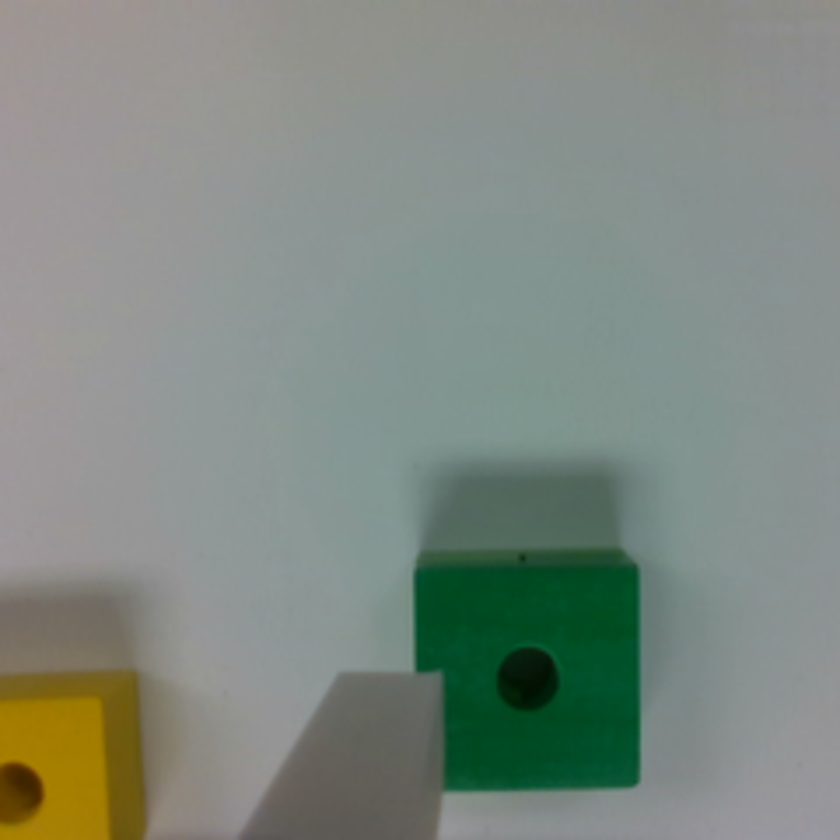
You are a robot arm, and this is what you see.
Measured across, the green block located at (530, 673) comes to 55 mm.
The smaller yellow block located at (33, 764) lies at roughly 272 mm from the camera.
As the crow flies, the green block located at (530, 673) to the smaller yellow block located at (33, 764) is 127 mm.
